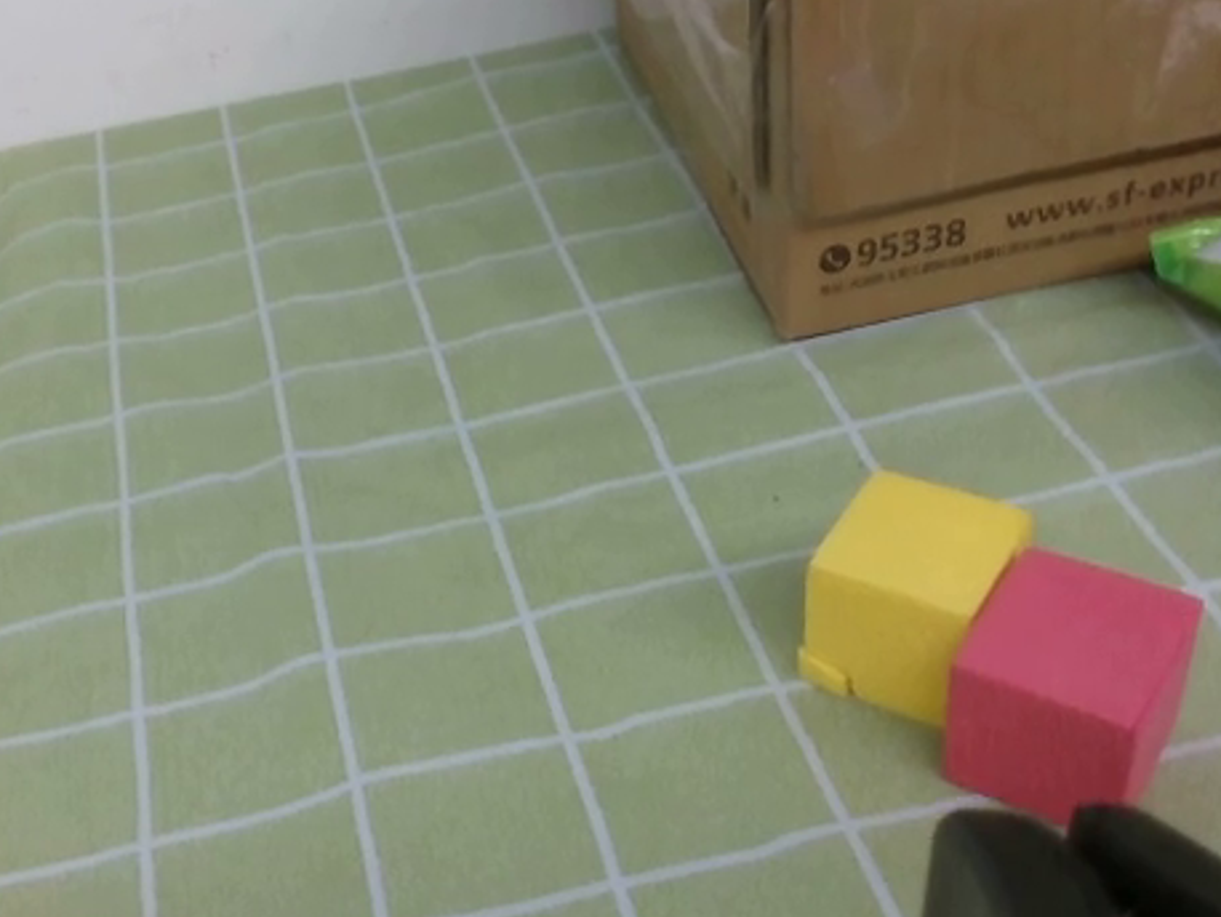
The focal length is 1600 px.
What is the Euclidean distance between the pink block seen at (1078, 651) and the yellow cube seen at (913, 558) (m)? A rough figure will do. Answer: Around 0.04 m.
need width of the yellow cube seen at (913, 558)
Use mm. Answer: I'd say 34 mm.
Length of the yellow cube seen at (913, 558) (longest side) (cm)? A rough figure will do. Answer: It's about 5 cm long.
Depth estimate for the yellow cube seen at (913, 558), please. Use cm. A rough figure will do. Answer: 34 cm.
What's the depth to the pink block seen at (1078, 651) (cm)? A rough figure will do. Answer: I'd estimate 31 cm.
